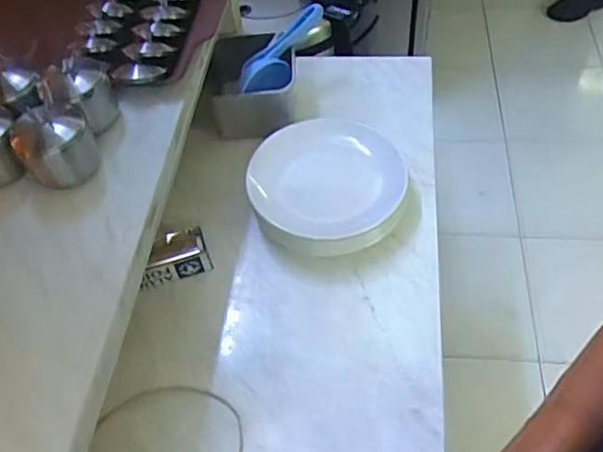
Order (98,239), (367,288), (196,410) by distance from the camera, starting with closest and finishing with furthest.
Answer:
(98,239) < (196,410) < (367,288)

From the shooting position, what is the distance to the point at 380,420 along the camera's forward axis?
709 millimetres

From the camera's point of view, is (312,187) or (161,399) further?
(312,187)

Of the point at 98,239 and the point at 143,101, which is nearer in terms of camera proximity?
the point at 98,239

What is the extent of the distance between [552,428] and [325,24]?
0.92 metres

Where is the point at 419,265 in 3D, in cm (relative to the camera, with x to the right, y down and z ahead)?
(16.9, 5.6, 82.6)

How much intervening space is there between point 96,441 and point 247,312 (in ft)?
0.80

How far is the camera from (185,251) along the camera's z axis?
82.5 cm

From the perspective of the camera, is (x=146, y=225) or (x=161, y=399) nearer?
(x=146, y=225)

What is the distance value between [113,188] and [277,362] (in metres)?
0.30

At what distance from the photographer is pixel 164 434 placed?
0.71m

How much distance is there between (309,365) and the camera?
0.75 meters

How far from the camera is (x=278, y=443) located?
27.68 inches

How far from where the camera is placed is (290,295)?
811 mm

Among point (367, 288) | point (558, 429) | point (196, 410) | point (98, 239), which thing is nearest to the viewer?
point (558, 429)

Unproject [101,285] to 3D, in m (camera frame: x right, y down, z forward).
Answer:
(-0.204, 0.061, 0.593)

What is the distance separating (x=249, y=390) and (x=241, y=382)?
0.59 inches

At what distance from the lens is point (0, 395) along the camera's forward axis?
531 mm

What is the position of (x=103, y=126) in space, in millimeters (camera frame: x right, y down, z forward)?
(-239, -120, 699)

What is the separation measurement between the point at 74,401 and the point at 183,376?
21.8 cm

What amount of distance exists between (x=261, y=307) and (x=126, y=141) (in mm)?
286

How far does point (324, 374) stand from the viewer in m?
0.74

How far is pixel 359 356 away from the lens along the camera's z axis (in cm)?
75.0
